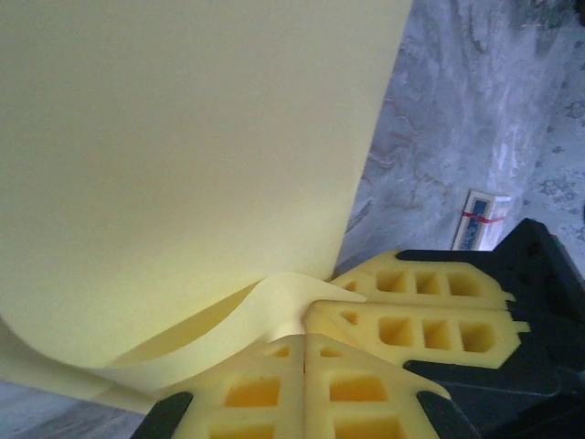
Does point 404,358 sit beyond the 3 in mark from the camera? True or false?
True
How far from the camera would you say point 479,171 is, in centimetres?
26.5 cm.
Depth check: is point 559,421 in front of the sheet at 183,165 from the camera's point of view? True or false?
False
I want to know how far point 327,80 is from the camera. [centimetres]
Looks like 10.1 cm.
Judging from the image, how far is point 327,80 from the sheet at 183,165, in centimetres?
They're about 5.0 cm apart.
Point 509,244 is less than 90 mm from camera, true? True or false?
False
